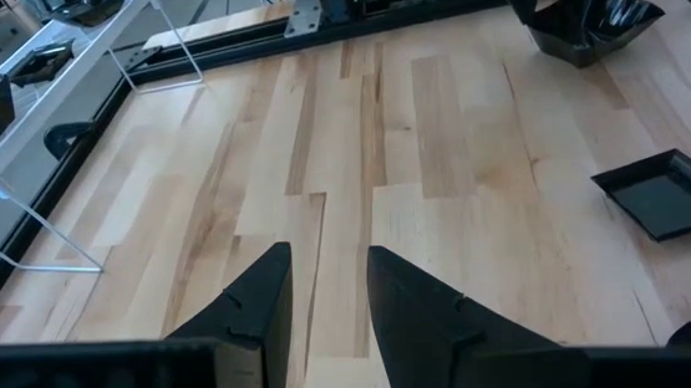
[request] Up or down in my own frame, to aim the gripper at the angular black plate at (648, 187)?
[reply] down
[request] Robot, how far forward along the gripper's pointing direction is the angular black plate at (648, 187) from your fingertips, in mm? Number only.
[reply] 180
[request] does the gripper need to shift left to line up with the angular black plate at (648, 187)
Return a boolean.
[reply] false
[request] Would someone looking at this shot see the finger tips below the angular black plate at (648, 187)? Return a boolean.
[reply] true
